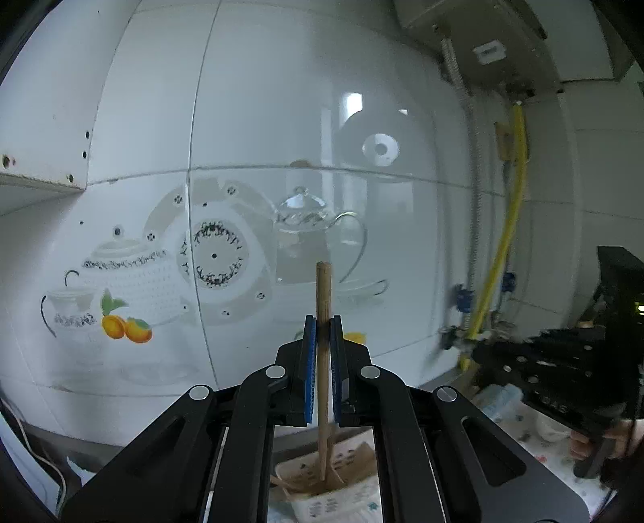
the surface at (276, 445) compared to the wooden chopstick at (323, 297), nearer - the wooden chopstick at (323, 297)
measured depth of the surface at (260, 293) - 25.3cm
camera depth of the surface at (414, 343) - 36.3cm
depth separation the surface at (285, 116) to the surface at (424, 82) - 6.5cm
